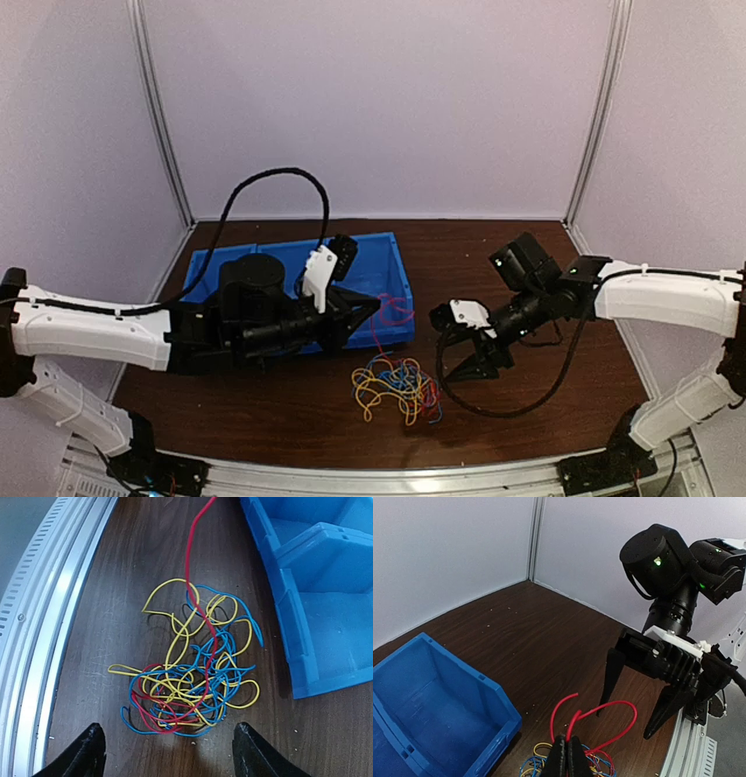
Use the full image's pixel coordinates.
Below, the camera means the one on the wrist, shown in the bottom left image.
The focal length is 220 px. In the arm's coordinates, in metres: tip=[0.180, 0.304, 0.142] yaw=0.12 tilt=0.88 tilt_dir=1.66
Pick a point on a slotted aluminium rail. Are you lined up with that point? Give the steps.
Slotted aluminium rail: pixel (37, 625)
Spot straight below the gripper: (164, 729)
Error right in the picture ~ -0.161 m
Error up in the picture ~ 0.115 m
Picture right, in the arm's axes = (cos(yaw), sin(yaw)) = (cos(0.12), sin(0.12)) = (0.993, 0.120)
Picture up, in the arm's axes = (-sin(yaw), cos(yaw)) = (-0.120, 0.993)
Move = error right * picture right + error up * picture up = -0.161 * (0.993, 0.120) + 0.115 * (-0.120, 0.993) = (-0.174, 0.095) m
New position = tip + move = (0.180, 0.304) + (-0.174, 0.095) = (0.006, 0.399) m
Length of the move = sqrt((-0.174)**2 + 0.095**2) = 0.198 m
Lined up (within 0.02 m)? 0.198 >= 0.02, so no
